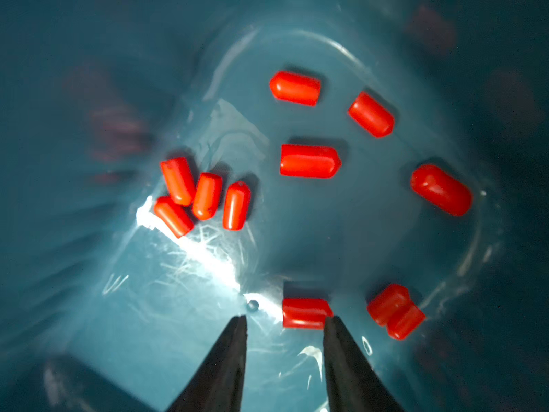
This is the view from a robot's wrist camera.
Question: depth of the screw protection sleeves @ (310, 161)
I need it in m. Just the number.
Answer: 0.090

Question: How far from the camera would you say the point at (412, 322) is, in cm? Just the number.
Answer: 10.3

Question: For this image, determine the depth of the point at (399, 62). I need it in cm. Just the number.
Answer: 8.6

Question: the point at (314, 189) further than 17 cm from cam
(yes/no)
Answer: No

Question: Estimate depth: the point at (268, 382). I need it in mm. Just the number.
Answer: 124

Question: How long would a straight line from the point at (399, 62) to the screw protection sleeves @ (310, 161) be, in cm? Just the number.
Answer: 4.9

